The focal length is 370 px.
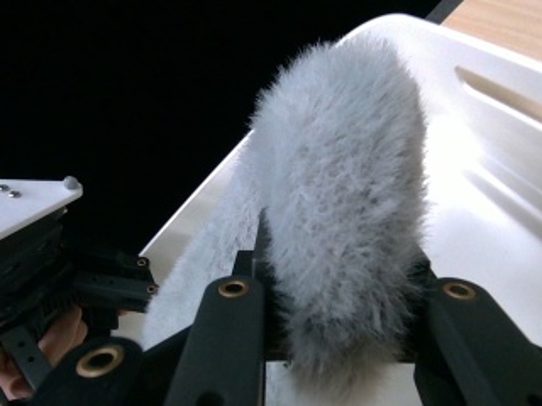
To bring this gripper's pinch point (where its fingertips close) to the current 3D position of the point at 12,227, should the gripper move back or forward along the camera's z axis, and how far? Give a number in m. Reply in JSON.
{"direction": "forward", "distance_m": 0.052}

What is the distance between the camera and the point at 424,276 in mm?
75

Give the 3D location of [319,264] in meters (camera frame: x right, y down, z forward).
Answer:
(0.010, 0.012, 0.073)

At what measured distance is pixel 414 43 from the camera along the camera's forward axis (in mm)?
202

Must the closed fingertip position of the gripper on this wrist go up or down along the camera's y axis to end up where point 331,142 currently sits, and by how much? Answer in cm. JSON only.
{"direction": "up", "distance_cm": 1.9}

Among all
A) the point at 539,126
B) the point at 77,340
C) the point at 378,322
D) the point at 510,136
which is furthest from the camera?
the point at 77,340

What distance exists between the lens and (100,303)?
225 millimetres

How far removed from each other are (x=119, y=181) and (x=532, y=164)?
28.83 inches

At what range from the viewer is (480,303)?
0.067 m

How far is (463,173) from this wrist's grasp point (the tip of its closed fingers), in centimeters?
17.3

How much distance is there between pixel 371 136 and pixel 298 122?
0.056 feet

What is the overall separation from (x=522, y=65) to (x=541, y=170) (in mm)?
82

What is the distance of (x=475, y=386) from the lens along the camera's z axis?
5.0 cm

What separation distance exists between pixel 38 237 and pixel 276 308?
0.154 meters

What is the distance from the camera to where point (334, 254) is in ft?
0.238

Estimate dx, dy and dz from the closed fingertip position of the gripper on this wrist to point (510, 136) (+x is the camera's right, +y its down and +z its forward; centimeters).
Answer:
(11.7, -4.3, 8.2)

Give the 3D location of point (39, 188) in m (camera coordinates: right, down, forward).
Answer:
(-0.111, -0.007, 0.182)

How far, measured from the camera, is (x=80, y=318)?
0.788 ft

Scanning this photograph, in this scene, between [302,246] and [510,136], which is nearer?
[302,246]

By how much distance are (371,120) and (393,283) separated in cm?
3.4

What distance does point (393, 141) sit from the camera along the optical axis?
0.248 ft

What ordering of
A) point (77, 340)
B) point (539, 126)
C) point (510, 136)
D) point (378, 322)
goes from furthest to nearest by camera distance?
point (77, 340), point (510, 136), point (539, 126), point (378, 322)

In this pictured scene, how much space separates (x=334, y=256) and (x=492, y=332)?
0.030m

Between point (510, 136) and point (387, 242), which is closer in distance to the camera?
point (387, 242)

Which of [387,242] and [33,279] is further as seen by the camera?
[33,279]

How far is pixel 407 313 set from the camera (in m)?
0.073

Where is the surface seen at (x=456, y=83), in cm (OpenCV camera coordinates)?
(10.4, -6.7, 20.1)
